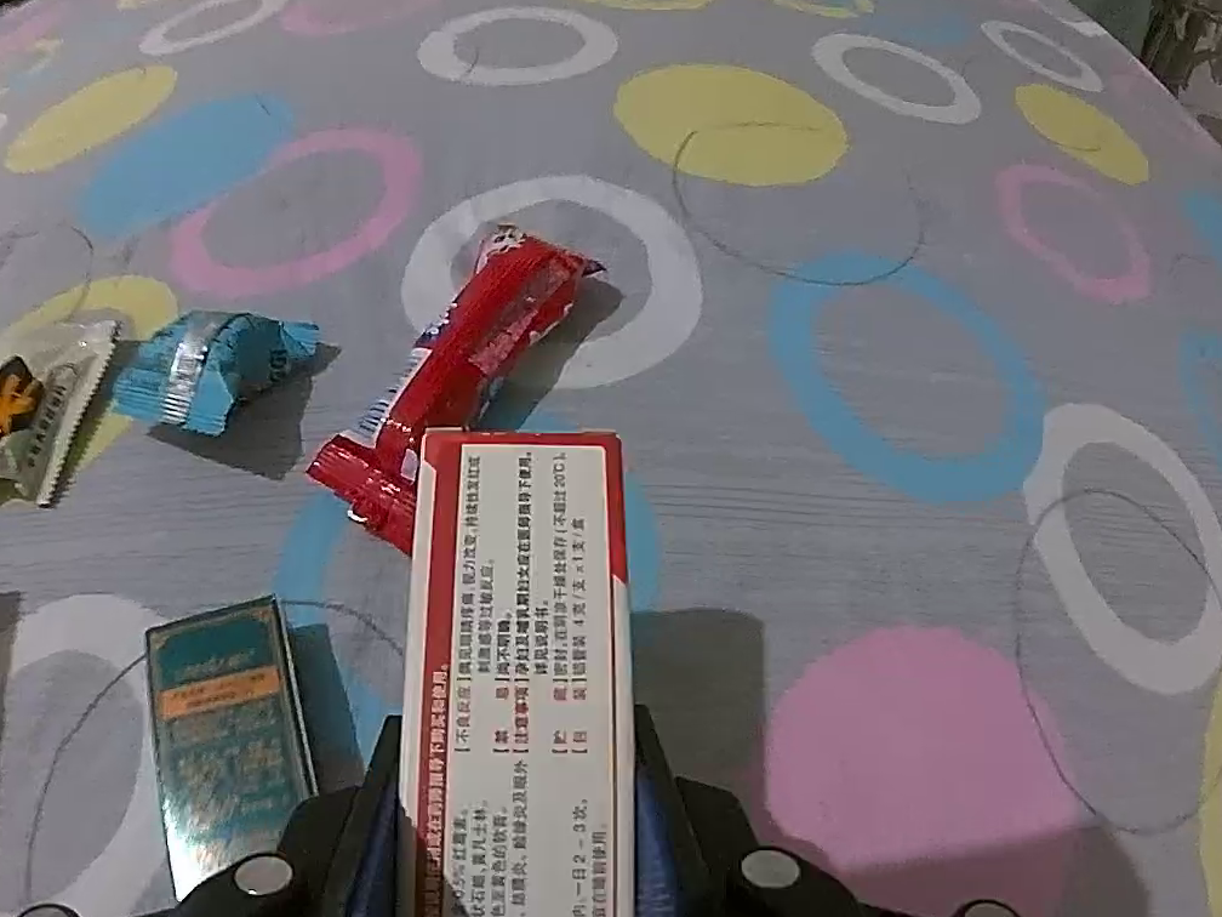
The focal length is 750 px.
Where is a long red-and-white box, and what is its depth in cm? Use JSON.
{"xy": [520, 745], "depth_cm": 10.0}
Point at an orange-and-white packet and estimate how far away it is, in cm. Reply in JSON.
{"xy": [23, 417], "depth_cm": 20.4}
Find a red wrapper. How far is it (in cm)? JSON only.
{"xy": [484, 369], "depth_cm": 20.1}
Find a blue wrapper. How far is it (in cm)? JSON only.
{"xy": [217, 369], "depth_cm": 19.2}
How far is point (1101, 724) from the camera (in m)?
0.161
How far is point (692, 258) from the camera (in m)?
0.245
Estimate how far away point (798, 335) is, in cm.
22.7
